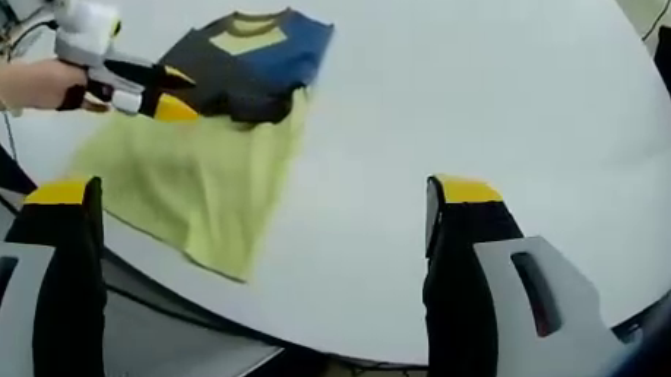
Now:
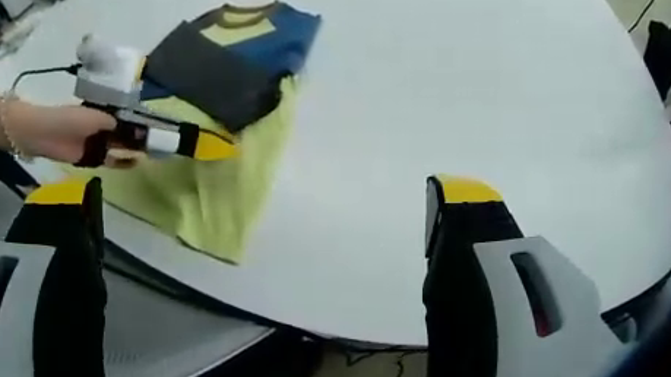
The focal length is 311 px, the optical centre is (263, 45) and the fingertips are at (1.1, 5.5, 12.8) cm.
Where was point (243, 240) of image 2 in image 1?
[252, 257]
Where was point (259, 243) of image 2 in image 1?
[267, 259]
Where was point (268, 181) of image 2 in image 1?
[277, 195]
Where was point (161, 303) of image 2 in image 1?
[169, 324]
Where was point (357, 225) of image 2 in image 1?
[367, 241]
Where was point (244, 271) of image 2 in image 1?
[253, 288]
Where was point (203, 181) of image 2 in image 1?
[211, 194]
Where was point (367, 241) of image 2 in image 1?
[376, 257]
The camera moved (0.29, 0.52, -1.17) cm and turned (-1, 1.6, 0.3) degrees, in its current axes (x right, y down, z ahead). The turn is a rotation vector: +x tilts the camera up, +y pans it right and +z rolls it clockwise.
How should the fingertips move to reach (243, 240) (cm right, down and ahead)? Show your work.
In image 1: (252, 257)
Lens distortion: too large to triangulate
Estimated depth ≈ 26.0 cm
Right of the camera ≈ -1.9 cm
Down from the camera ≈ 19.1 cm
From the fingertips = (right, down, depth) - fingertips = (-1.9, 19.1, 26.0) - (1.1, 5.5, 12.8) = (-3.0, 13.6, 13.2) cm
Between the fingers? no
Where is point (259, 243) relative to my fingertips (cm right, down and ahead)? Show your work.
In image 1: (267, 259)
Lens distortion: too large to triangulate
Estimated depth ≈ 25.4 cm
Right of the camera ≈ -0.3 cm
Down from the camera ≈ 18.9 cm
From the fingertips = (right, down, depth) - fingertips = (-0.3, 18.9, 25.4) - (1.1, 5.5, 12.8) = (-1.4, 13.4, 12.6) cm
Between the fingers? no
